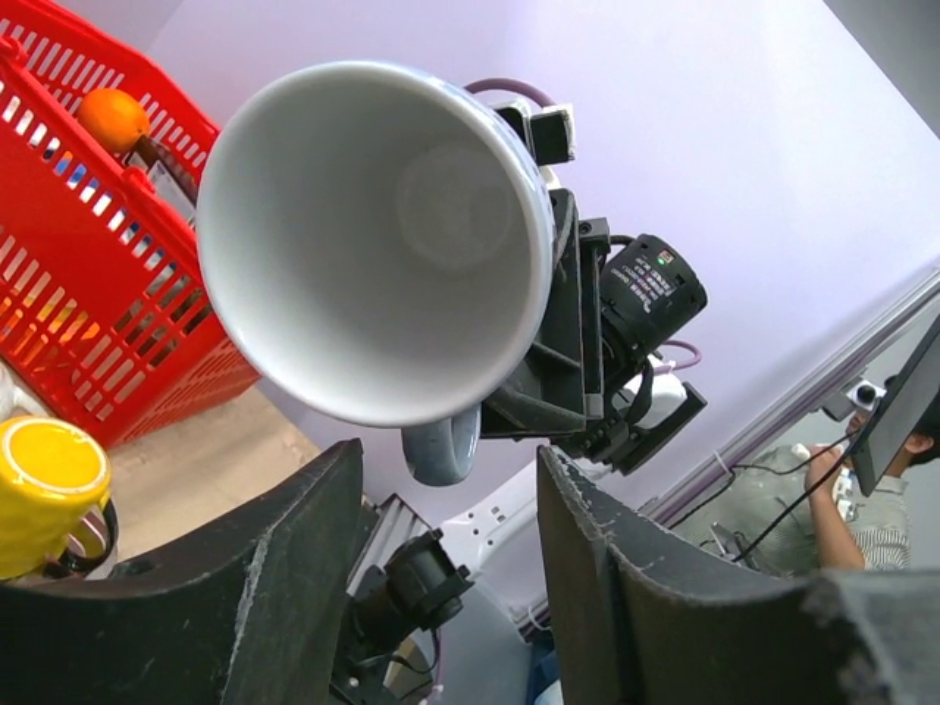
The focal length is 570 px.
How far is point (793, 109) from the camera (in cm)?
74.9
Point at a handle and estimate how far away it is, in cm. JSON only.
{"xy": [438, 448], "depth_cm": 14.1}
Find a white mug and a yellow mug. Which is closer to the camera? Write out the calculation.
White mug: pixel (376, 226), depth ≈ 14.5 cm
Yellow mug: pixel (53, 466), depth ≈ 39.9 cm
Comparison: 14.5 < 39.9
Closer: white mug
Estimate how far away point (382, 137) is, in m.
0.124
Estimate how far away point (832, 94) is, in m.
0.741
